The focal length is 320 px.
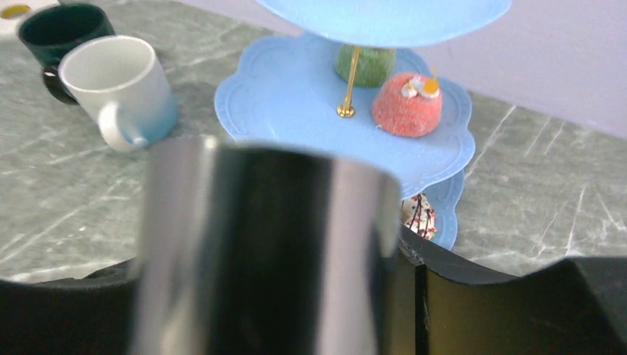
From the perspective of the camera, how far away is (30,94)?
410mm

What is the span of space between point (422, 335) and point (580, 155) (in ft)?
1.430

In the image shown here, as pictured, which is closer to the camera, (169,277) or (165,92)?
(169,277)

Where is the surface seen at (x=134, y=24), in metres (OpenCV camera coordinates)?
(-0.293, -0.240, 0.505)

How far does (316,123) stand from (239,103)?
0.205 feet

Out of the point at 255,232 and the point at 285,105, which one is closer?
the point at 255,232

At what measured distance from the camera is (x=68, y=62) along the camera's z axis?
1.031 ft

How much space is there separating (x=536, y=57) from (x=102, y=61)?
50.1 cm

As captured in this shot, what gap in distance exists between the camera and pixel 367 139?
0.823ft

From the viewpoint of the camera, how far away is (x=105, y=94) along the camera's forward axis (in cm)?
29.3

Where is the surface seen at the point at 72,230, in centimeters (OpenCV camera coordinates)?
(-24.0, 5.3, 30.9)

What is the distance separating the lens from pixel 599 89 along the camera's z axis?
38.5cm

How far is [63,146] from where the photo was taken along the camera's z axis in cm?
36.4

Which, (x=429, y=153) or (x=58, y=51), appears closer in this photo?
(x=429, y=153)

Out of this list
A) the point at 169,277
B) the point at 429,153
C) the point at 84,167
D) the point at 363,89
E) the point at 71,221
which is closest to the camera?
the point at 169,277

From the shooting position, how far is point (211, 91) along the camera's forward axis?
1.395 feet

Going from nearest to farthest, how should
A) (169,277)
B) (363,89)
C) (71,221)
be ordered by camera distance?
(169,277), (363,89), (71,221)

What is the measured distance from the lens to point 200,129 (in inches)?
15.24

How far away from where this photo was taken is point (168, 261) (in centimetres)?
8.1

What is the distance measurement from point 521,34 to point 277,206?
42.4 cm

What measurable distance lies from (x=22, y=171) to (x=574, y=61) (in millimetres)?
637

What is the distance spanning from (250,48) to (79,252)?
0.246 m

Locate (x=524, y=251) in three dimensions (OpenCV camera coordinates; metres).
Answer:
(0.203, 0.075, 0.314)
